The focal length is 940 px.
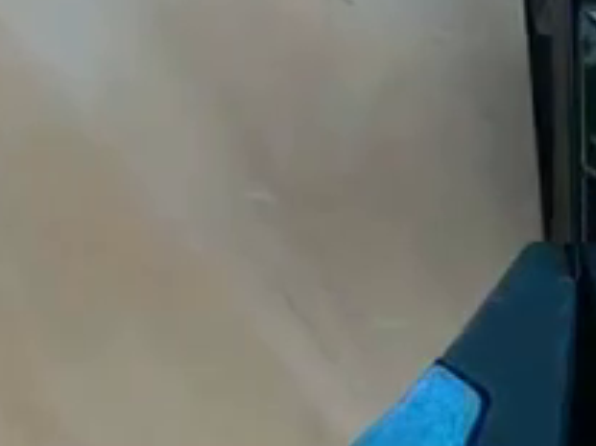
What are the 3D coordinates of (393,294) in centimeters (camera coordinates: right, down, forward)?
(1.6, 1.2, 15.8)

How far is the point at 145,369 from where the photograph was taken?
0.158 m

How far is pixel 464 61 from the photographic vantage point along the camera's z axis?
0.151 metres

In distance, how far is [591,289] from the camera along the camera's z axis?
0.089m

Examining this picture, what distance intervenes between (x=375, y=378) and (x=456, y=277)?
2.1 centimetres

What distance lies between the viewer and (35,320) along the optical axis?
156 millimetres

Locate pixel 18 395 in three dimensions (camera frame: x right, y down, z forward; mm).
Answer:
(-41, 26, 158)

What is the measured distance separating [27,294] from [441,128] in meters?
0.068

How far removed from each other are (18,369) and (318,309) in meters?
0.046

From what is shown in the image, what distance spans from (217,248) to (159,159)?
0.017 meters

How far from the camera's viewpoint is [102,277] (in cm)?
15.5

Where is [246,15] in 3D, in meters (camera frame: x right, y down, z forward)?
(-0.008, -0.032, 0.149)

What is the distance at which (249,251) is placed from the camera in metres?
0.155

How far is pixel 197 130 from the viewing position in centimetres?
15.2

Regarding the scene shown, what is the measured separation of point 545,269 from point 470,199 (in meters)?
0.062

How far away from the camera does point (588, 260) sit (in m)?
0.096

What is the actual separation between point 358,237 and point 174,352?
1.33 inches

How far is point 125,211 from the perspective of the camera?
0.154m
